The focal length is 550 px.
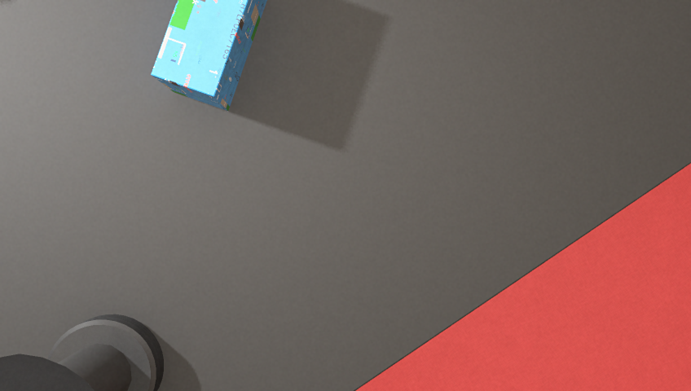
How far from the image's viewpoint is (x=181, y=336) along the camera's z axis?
1.852 feet

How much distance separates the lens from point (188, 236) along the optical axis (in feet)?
1.859

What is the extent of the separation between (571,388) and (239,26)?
45.20 inches

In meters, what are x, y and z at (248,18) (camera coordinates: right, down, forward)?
(-0.092, -0.167, 0.519)

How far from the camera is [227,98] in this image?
548 millimetres

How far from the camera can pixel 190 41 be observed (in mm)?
493

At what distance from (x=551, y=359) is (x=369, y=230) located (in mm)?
886

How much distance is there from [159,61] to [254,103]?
0.111m

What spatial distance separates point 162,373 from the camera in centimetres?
55.6

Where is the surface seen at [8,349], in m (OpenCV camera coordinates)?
(-0.341, 0.155, 0.556)

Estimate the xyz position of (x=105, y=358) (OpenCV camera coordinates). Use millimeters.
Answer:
(-216, 147, 496)

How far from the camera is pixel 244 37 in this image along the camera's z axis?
529 mm

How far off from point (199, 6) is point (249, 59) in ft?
0.293

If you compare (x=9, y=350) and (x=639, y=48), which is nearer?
(x=9, y=350)

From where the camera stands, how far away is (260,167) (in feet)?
1.875

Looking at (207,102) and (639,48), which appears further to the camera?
(639,48)

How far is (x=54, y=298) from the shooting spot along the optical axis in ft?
1.835

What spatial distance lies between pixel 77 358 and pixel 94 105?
0.250m

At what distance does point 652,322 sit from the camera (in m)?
1.274

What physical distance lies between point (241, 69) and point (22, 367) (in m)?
0.331
